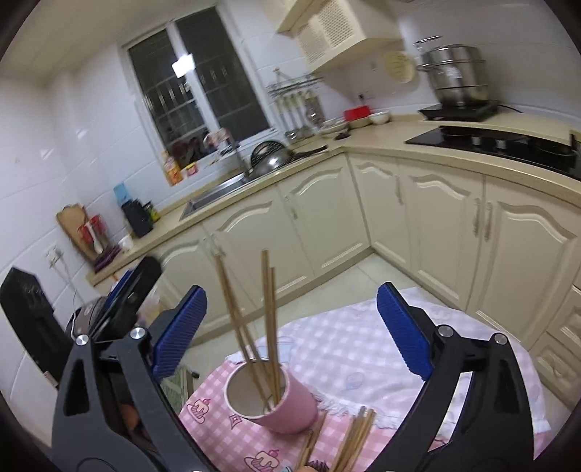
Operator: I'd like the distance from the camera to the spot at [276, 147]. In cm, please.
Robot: 136 centimeters.
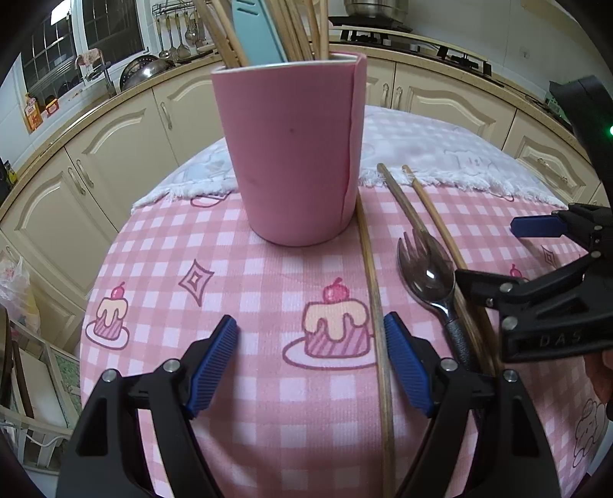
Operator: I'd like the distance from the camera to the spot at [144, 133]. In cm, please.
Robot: 71 centimeters.
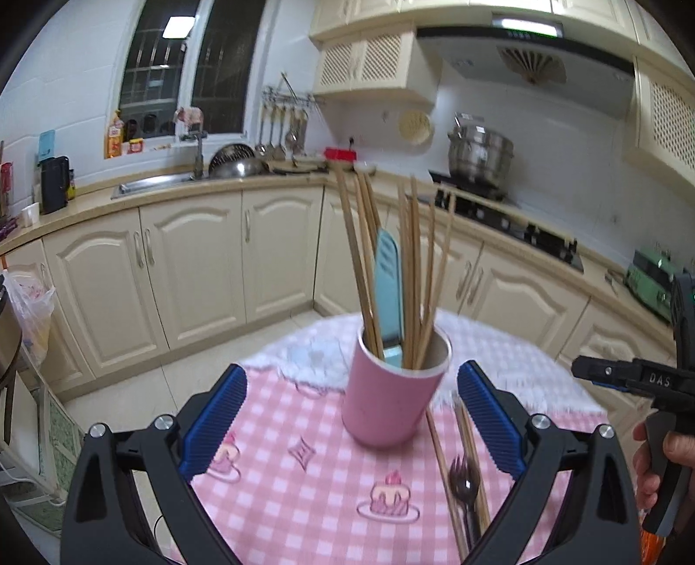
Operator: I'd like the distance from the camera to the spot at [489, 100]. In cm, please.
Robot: 103 centimeters.
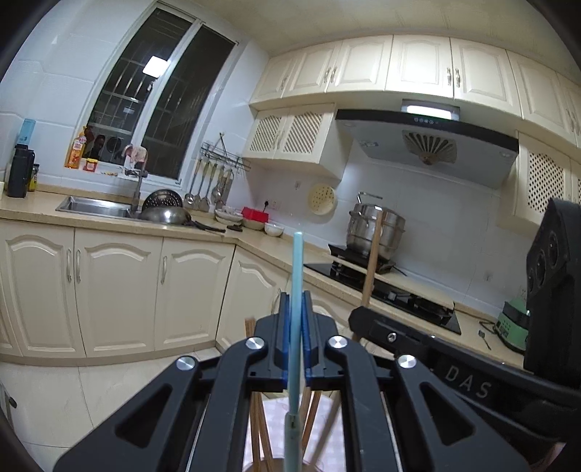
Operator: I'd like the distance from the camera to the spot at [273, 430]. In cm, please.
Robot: 24 centimeters.
